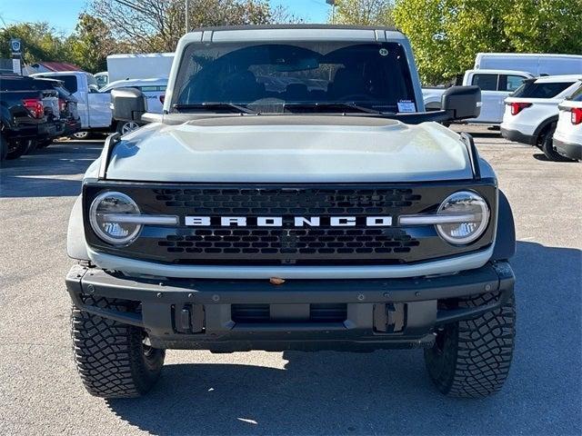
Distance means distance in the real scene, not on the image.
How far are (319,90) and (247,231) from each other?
179 cm

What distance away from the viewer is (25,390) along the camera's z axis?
3521mm

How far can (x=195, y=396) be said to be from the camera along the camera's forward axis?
3498mm

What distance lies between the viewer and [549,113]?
499 inches

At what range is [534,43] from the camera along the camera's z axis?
75.9ft

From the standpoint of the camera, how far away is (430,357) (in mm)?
3580

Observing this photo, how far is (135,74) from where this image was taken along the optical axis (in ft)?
71.9

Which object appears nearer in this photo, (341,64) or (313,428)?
(313,428)

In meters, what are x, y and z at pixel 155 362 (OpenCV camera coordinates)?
(-0.75, 0.80, 3.52)

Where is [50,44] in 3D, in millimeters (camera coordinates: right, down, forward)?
(-20655, -14876, 54969)

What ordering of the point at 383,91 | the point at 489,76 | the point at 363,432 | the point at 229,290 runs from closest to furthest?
the point at 229,290
the point at 363,432
the point at 383,91
the point at 489,76

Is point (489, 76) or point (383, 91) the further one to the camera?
point (489, 76)

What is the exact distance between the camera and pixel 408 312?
2711 millimetres

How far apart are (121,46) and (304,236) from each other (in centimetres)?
3222

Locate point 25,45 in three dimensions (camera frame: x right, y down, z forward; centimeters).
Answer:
(-2058, -1333, 4953)

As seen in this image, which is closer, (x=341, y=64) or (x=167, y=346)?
(x=167, y=346)

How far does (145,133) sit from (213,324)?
127 cm

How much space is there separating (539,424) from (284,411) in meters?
1.29

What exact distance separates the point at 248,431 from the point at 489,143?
590 inches

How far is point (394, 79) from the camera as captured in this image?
434cm

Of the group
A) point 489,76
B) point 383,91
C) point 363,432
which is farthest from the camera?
point 489,76

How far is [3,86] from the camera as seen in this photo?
12.0 m

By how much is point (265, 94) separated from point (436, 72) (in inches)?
847
